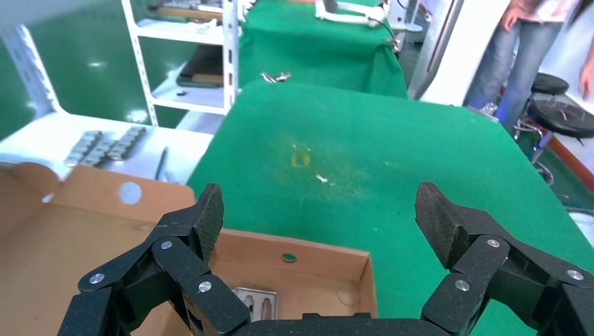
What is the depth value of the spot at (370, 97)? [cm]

about 71.8 cm

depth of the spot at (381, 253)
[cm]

about 39.0 cm

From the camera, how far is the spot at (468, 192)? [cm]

about 49.4 cm

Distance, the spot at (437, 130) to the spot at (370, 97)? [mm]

about 172 mm

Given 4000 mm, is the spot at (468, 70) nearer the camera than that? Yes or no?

yes

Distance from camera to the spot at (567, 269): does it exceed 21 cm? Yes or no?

no

